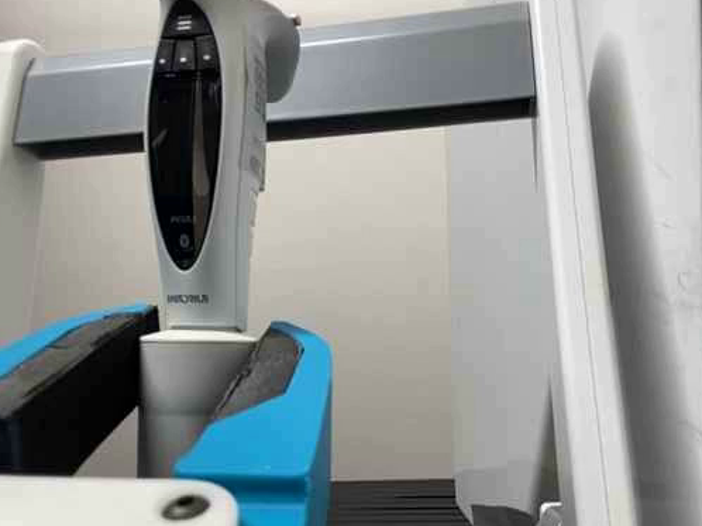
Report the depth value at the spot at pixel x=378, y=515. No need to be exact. 66cm.
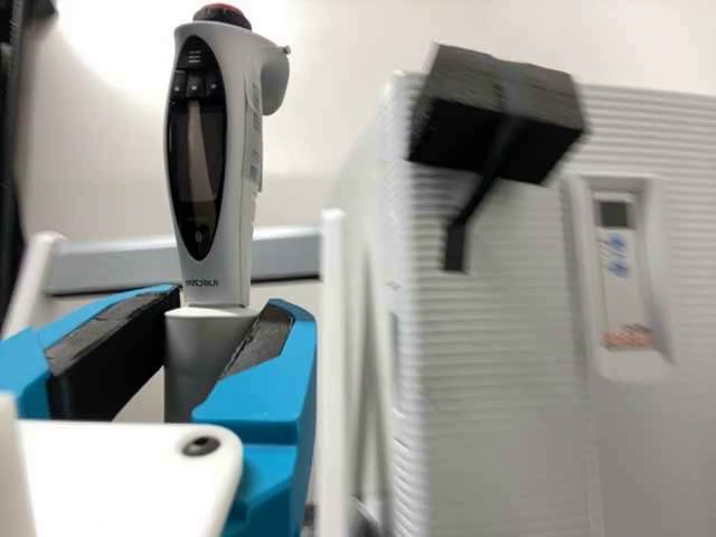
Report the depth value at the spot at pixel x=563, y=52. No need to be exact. 114cm.
